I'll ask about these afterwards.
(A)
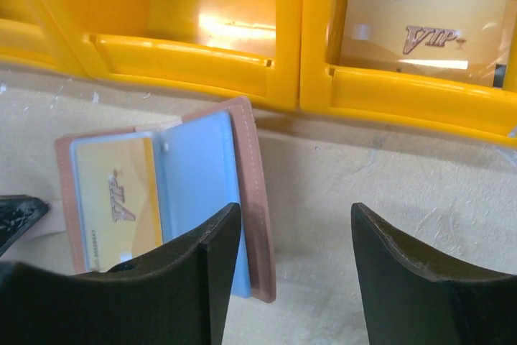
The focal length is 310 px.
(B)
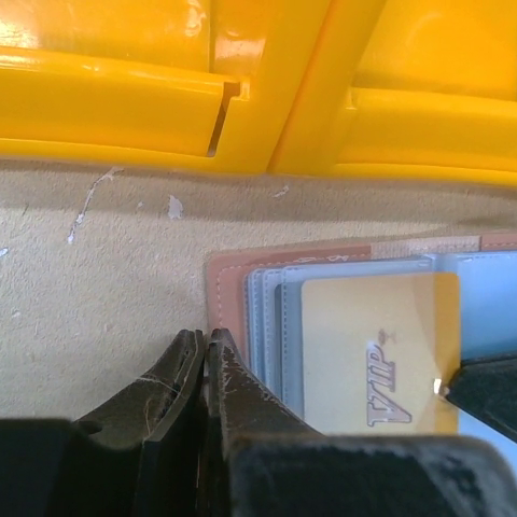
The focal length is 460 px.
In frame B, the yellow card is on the right.
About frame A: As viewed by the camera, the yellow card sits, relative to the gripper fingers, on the left.
